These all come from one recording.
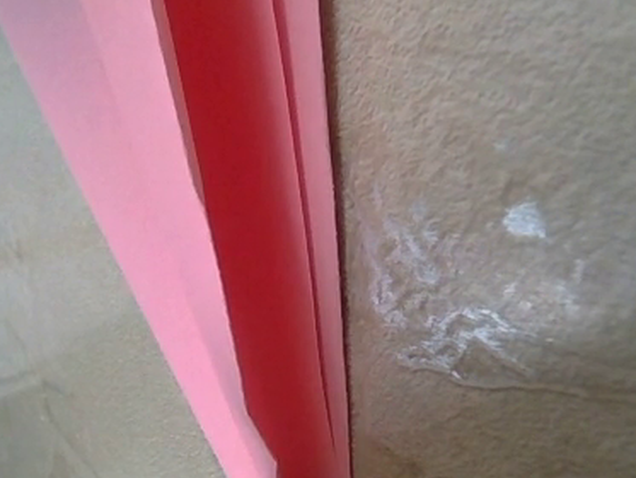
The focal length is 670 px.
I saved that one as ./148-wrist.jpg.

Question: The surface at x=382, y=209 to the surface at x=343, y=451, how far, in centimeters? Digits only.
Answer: 3.3

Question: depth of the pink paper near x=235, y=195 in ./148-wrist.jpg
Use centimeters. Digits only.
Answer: 8.2

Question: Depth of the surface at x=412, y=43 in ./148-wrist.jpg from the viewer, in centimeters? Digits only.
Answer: 5.9

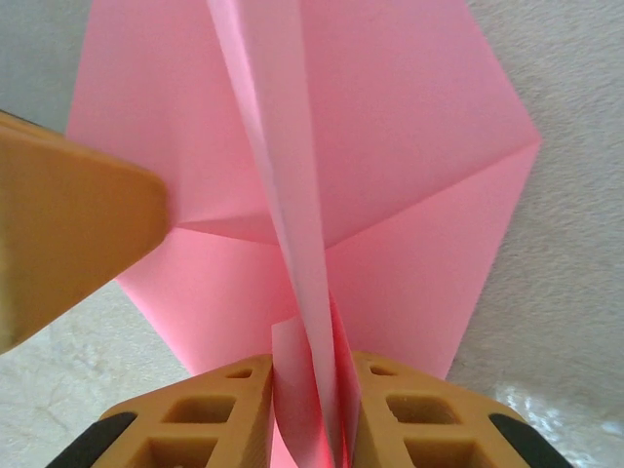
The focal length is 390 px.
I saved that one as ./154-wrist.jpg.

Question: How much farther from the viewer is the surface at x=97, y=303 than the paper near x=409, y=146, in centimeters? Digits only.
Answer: 5.0

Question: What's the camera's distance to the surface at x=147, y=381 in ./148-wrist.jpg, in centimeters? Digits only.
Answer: 12.9

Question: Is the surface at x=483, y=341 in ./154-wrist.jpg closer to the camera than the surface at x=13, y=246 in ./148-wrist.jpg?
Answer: Yes.

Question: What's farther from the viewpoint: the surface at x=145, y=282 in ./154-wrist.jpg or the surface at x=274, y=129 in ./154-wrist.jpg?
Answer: surface at x=145, y=282 in ./154-wrist.jpg

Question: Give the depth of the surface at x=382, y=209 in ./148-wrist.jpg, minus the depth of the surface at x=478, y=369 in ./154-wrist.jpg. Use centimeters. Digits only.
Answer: -2.5

